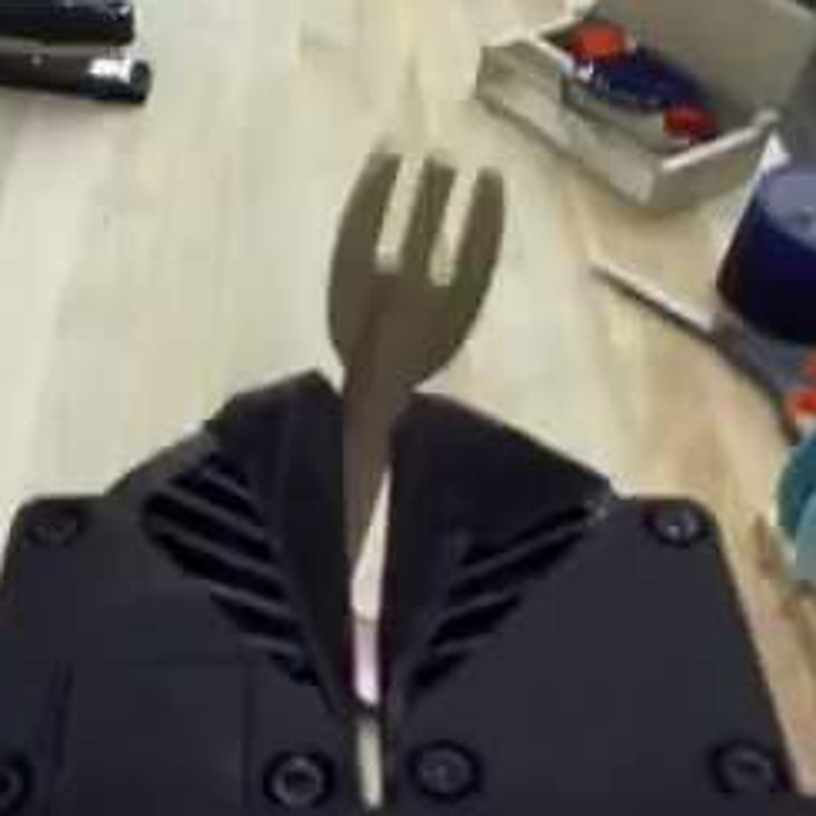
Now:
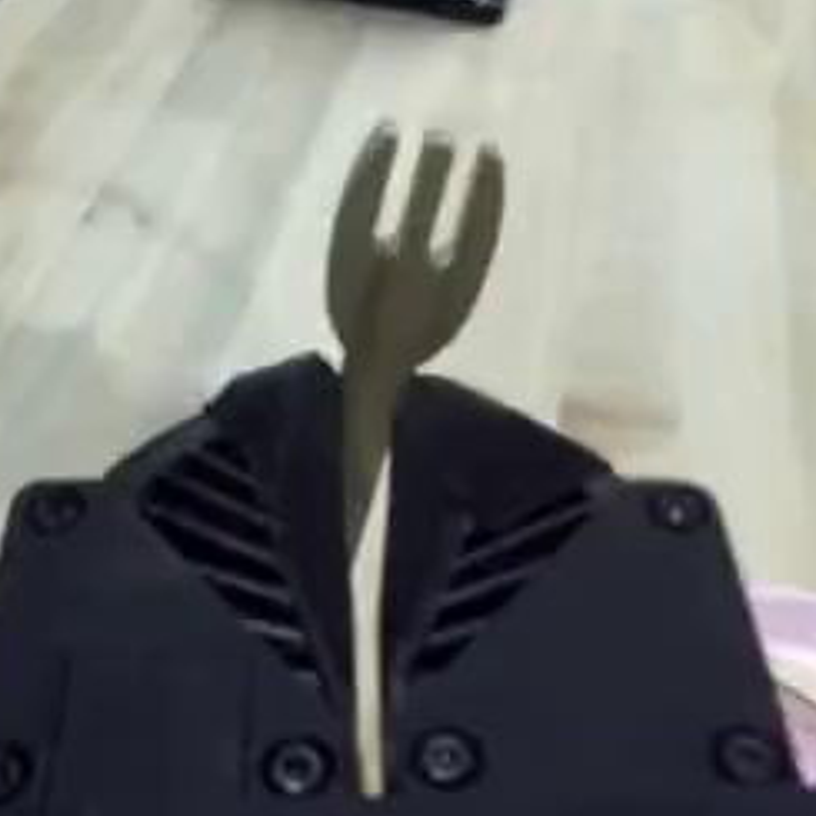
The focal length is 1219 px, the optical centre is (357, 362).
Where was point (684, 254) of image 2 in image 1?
[305, 304]
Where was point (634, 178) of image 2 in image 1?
[263, 240]
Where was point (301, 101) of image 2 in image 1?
out of view
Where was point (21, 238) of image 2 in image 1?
out of view
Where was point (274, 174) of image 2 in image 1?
out of view
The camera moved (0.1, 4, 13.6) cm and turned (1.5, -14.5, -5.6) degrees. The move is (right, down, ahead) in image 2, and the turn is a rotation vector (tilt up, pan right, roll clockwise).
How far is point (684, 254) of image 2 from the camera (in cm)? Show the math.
Match in image 1: (305, 304)
Lens distortion: small
With the camera's turn undone = (305, 304) rotated by (-1.5, 14.5, 5.6) degrees = (621, 346)
Disparity in y = 346 - 254 = 92 px
Pixels from centre = 346 - 362 = -16 px
Depth = (focal length · move down - pixels from centre · move ahead) / disparity = (1219 · 4 - (-16) · 13.6) / 92 = (4876 - (-217.6)) / 92 = 5093.6 / 92 = 55.4 cm
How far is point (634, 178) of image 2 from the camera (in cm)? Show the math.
Match in image 1: (263, 240)
Lens distortion: small
With the camera's turn undone = (263, 240) rotated by (-1.5, 14.5, 5.6) degrees = (584, 277)
Disparity in y = 277 - 178 = 99 px
Pixels from centre = 277 - 362 = -85 px
Depth = (focal length · move down - pixels from centre · move ahead) / disparity = (1219 · 4 - (-85) · 13.6) / 99 = (4876 - (-1156)) / 99 = 6032 / 99 = 60.9 cm
